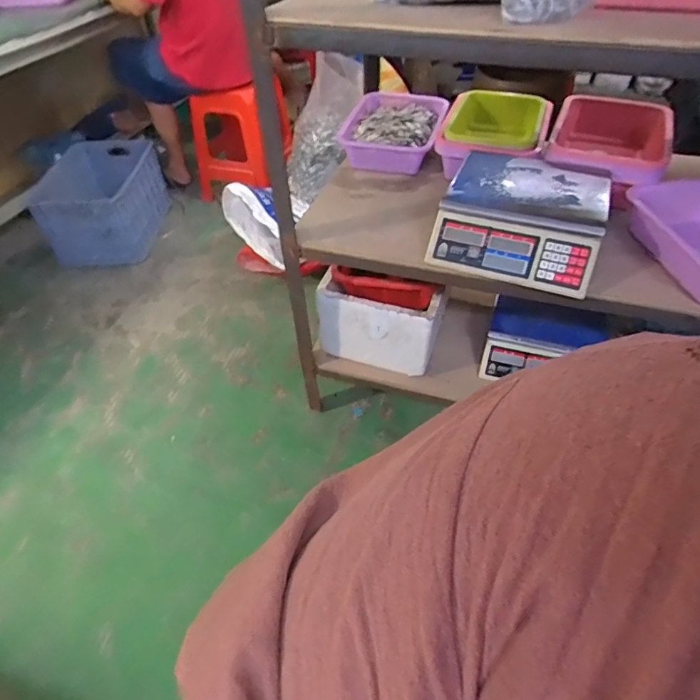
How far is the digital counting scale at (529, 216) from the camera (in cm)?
89.9
